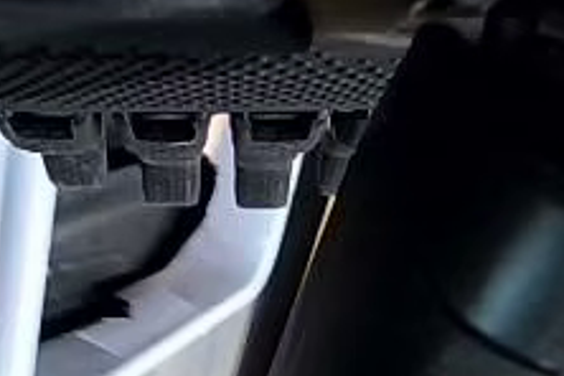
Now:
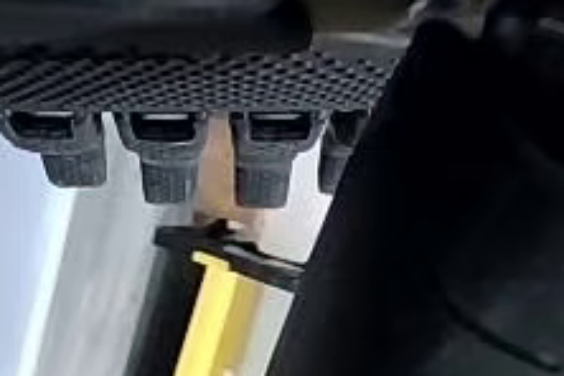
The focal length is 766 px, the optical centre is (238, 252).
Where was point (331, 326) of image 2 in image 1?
on the gripper
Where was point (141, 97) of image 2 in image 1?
on the gripper
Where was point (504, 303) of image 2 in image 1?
on the gripper
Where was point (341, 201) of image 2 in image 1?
on the gripper
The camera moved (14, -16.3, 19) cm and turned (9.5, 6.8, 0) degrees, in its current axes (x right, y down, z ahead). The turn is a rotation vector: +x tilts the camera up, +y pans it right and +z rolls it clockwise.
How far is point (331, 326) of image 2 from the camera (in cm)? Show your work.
Match in image 1: it moves with the camera, so can't triangulate
Estimated depth ≈ 6.7 cm
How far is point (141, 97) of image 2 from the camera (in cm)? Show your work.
Match in image 1: it moves with the camera, so can't triangulate
Estimated depth ≈ 10.8 cm
